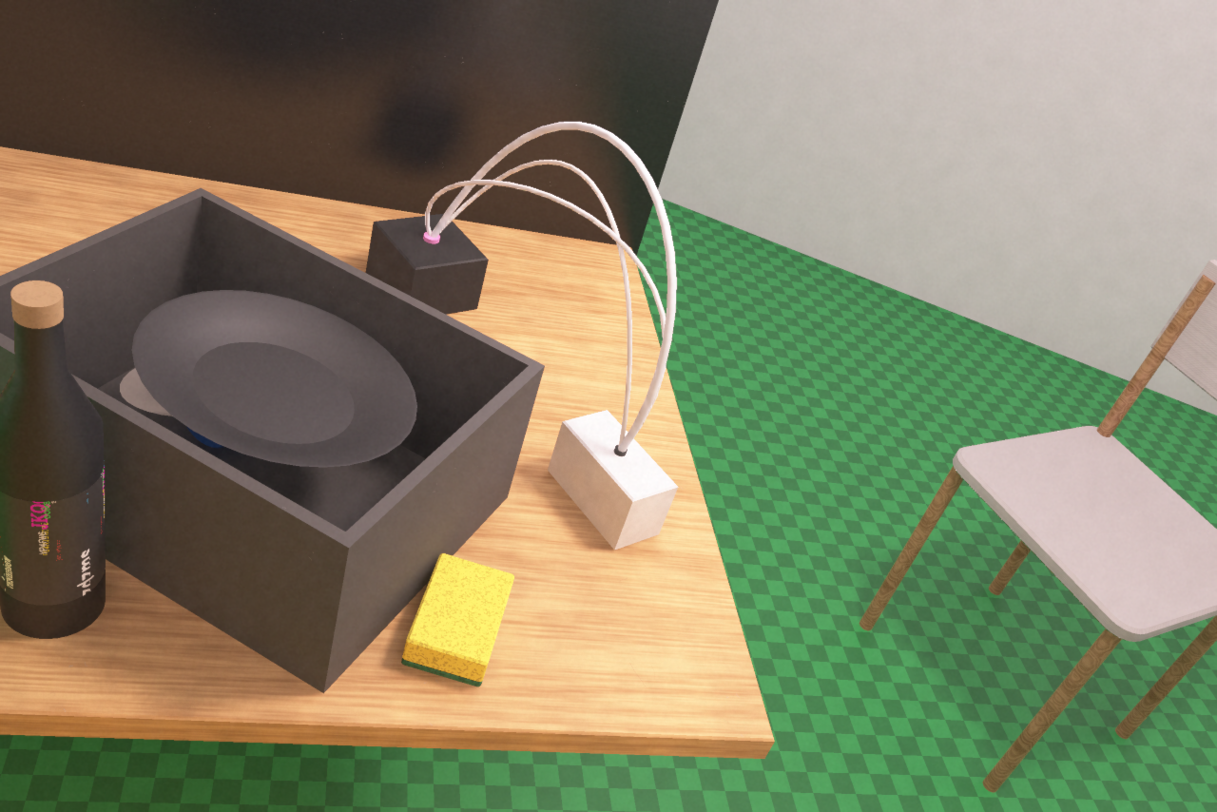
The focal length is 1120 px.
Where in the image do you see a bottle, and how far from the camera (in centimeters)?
[48,479], 77.4 centimeters

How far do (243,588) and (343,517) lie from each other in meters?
0.179

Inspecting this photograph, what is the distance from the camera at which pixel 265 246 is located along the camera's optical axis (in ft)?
3.604

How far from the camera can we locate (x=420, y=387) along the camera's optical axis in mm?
1098

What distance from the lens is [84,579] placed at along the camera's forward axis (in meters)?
0.855

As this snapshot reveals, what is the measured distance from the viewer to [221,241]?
1.122 m

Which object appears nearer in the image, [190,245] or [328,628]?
[328,628]

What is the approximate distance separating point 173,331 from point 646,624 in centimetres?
49.8

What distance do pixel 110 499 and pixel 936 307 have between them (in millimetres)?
2914

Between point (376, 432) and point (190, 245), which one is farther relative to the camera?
point (190, 245)

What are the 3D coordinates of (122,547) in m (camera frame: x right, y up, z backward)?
(-0.403, -0.117, -0.926)

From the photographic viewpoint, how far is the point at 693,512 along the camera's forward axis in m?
1.191

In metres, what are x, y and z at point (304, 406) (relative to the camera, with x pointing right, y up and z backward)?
(-0.265, 0.000, -0.977)

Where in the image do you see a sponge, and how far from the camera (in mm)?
(458,620), 952 mm

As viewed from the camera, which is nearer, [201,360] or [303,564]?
[303,564]

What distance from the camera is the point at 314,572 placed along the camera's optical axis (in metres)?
0.830

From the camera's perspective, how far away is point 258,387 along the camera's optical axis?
3.185 feet

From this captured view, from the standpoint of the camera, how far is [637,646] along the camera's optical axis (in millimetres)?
1025

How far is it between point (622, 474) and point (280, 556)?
368 mm
